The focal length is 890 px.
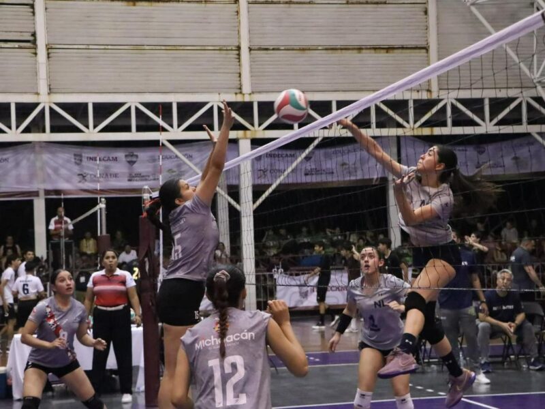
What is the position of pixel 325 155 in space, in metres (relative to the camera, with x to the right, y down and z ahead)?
(1.23, -1.14, 20.92)

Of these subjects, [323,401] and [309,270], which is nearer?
[323,401]

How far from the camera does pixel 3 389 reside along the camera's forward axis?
471 inches

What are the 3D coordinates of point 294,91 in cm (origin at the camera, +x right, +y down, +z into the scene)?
(22, -111, 878)

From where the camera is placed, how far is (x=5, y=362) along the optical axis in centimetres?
1488

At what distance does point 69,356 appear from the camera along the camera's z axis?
851 centimetres

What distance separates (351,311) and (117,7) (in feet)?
47.4

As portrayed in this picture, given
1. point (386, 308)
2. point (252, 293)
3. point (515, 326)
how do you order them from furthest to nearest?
point (252, 293)
point (515, 326)
point (386, 308)

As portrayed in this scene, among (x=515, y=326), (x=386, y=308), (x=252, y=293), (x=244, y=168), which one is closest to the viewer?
(x=386, y=308)

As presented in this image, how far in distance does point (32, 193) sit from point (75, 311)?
11864mm

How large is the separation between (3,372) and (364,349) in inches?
240

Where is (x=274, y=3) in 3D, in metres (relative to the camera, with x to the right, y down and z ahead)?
(0.06, -4.77, 21.28)

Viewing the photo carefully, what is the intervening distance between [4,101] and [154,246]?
11361 millimetres

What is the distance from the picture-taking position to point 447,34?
869 inches

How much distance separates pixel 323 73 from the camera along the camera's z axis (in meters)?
21.4

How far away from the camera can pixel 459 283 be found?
1144 cm

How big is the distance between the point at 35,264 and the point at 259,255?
5.07 meters

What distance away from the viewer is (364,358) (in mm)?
7738

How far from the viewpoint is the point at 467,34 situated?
72.4 ft

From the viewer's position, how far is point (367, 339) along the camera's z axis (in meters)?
7.86

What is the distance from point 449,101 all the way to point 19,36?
9.87 metres

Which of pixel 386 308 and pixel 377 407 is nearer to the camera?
pixel 386 308

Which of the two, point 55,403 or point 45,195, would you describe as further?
point 45,195
